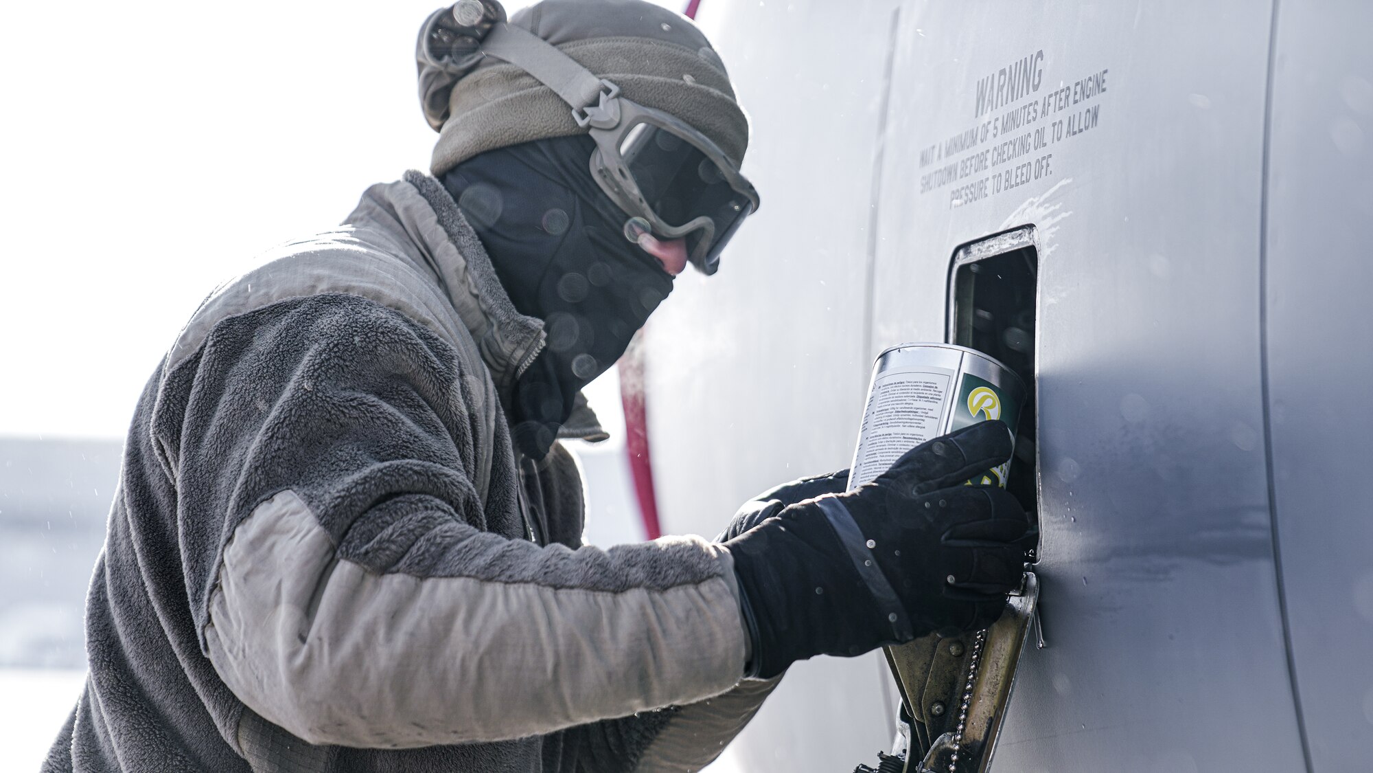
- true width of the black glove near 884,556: 0.11 meters
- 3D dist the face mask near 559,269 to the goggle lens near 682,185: 0.15 meters
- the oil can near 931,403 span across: 0.11 meters
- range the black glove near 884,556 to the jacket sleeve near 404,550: 0.34 meters
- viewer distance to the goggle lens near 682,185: 1.57 meters
